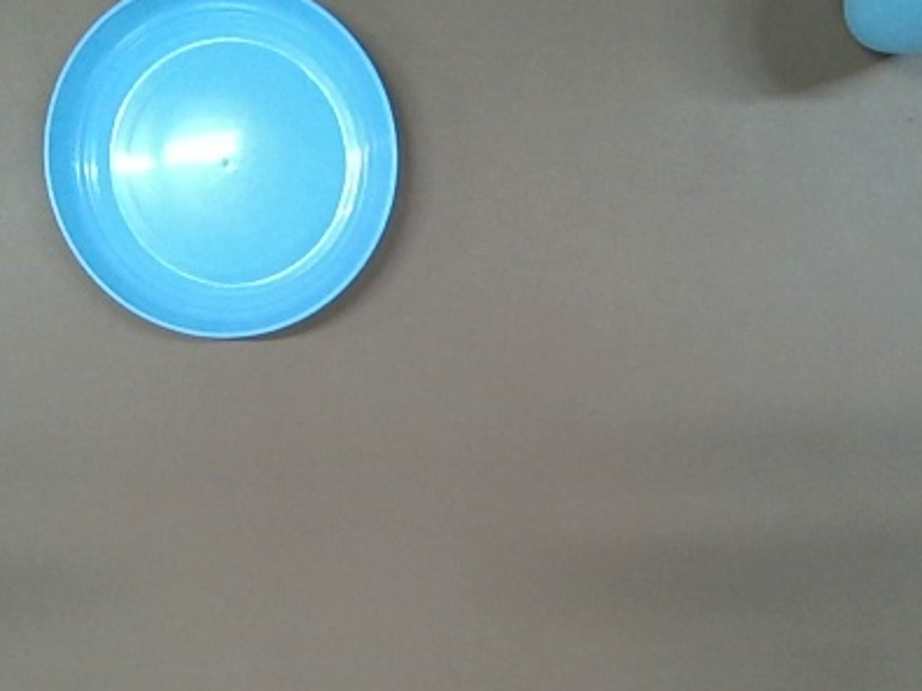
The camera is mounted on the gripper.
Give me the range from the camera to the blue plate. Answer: I'd estimate 517 millimetres.
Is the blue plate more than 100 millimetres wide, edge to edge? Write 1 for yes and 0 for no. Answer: 1
